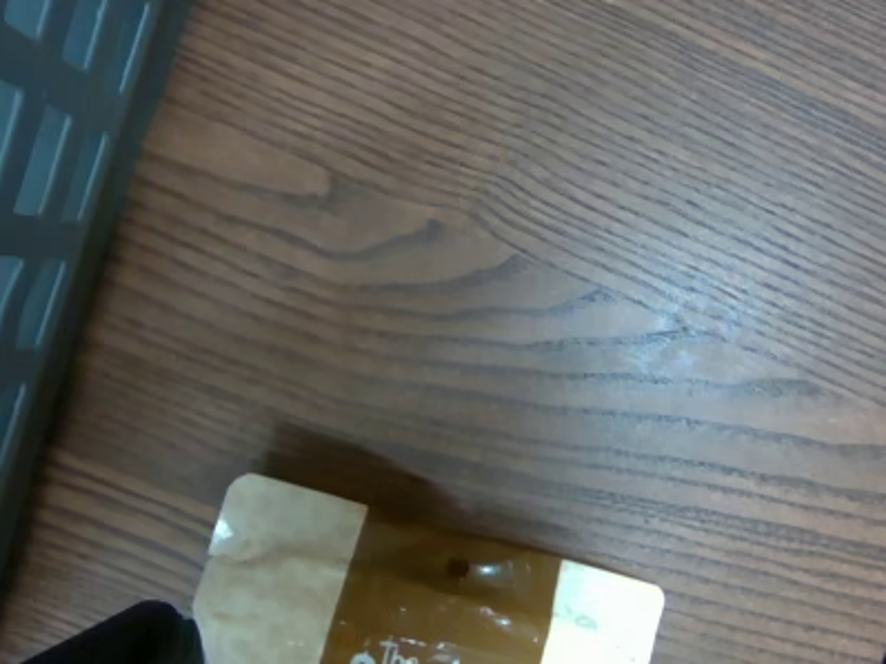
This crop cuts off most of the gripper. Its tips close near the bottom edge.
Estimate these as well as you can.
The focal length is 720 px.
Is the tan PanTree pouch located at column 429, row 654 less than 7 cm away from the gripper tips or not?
No

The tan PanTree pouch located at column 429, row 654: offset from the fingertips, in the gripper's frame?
3.2 cm to the left, 10.2 cm down, 9.6 cm forward

